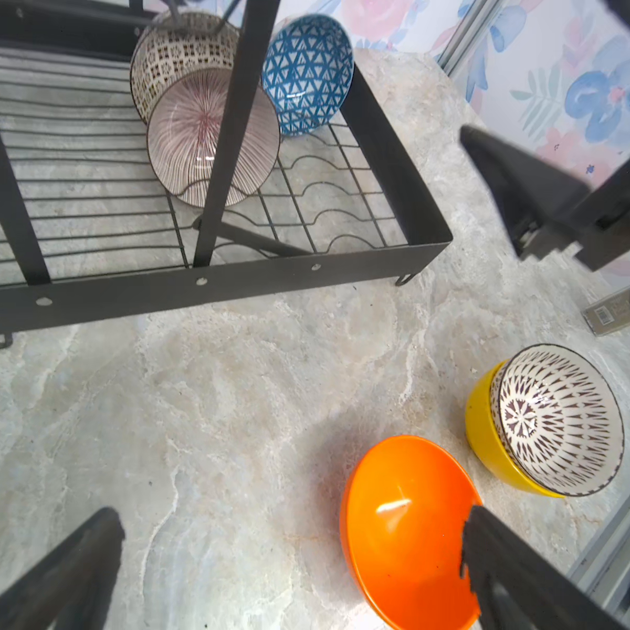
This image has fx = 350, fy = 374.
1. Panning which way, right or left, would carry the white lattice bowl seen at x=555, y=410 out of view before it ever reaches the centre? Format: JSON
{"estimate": "left"}
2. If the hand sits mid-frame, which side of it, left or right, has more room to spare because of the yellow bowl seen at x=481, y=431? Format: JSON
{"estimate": "left"}
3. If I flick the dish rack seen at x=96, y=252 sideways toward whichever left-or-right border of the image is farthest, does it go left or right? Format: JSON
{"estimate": "right"}
